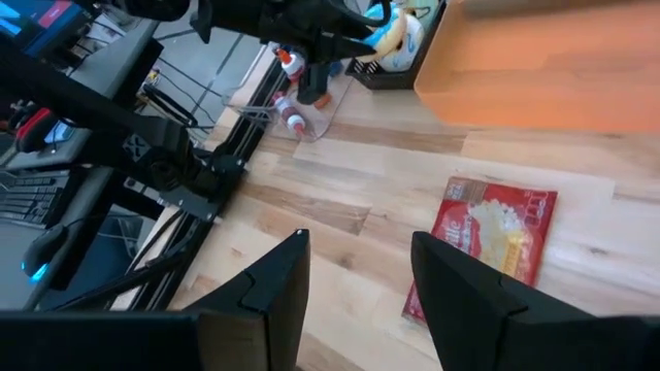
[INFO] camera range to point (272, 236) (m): 0.51
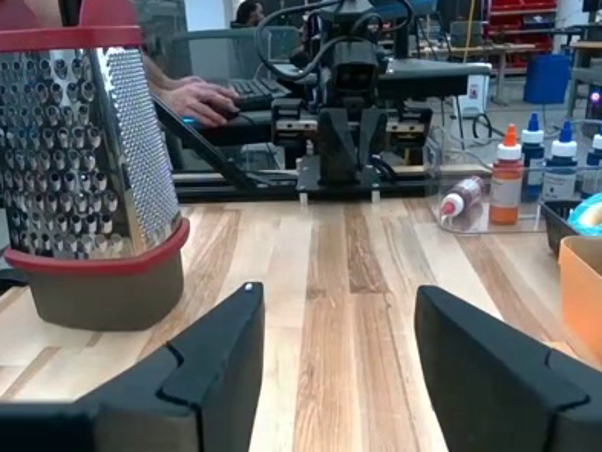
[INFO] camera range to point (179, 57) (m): 2.04
